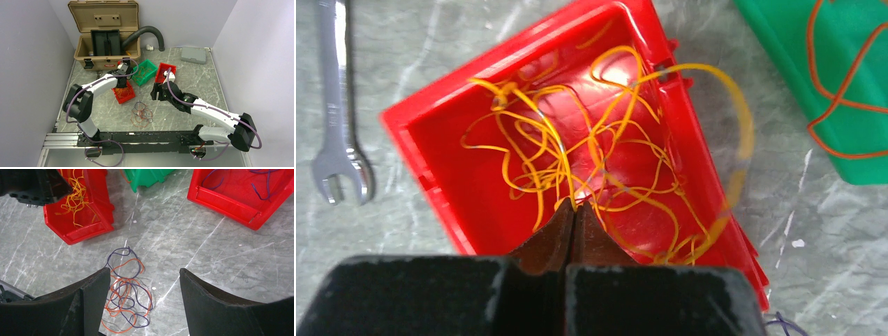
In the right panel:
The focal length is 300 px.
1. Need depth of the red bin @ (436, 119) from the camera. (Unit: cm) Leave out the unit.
13.3
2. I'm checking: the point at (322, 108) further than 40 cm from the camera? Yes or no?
No.
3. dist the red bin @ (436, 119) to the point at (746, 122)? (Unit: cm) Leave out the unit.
16.6
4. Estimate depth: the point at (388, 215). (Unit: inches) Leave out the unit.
9.6
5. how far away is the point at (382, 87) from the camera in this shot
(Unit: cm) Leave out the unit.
21.1
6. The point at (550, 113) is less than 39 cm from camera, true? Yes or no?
Yes.
